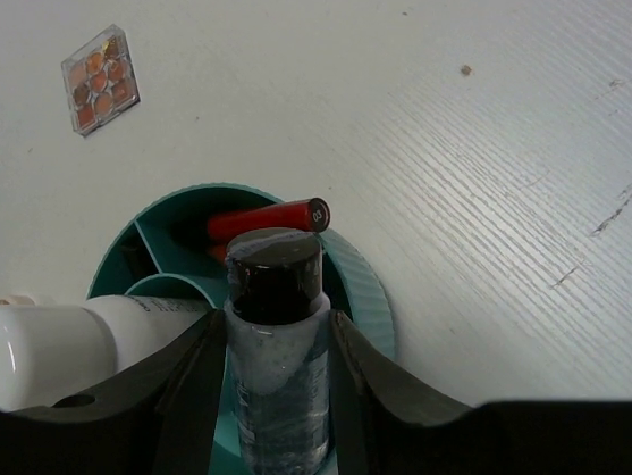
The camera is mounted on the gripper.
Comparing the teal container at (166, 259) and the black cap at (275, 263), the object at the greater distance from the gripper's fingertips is the teal container.
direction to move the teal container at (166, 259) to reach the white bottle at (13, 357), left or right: left
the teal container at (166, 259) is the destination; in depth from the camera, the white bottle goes farther
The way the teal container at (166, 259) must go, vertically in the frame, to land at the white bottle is down.
